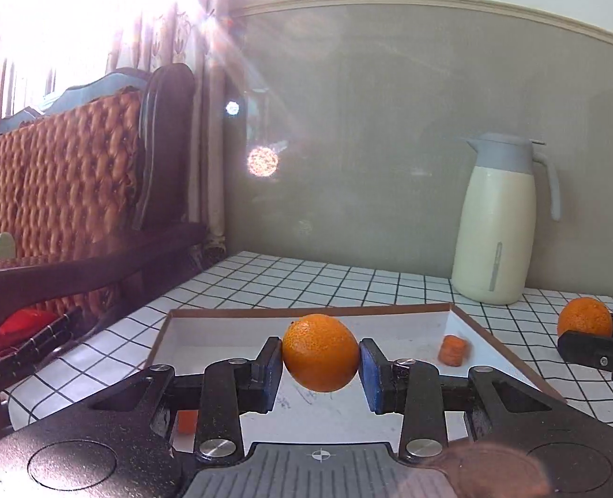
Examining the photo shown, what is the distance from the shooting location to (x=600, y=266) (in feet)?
1.789

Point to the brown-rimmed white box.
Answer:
(302, 310)

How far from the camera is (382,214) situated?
0.678 m

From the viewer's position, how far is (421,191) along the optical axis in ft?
2.114

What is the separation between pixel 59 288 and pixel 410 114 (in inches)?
25.51

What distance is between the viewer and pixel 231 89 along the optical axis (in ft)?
2.346

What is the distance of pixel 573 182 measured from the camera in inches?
21.16

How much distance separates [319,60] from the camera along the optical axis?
64.6 cm

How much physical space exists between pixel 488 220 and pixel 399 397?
47.8cm

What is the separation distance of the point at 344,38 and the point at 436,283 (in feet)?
1.686

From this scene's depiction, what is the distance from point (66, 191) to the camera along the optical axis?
644mm

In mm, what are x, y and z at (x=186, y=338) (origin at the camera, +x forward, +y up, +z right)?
(361, -96, -132)

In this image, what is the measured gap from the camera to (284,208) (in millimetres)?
740

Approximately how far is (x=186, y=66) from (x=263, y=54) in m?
0.167

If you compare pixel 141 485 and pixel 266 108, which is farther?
pixel 266 108

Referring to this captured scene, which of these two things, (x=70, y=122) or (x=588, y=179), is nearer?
(x=588, y=179)

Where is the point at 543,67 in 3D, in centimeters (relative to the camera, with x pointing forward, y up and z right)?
(50.6, 36.4, 45.8)

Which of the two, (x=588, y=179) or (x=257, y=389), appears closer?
(x=257, y=389)
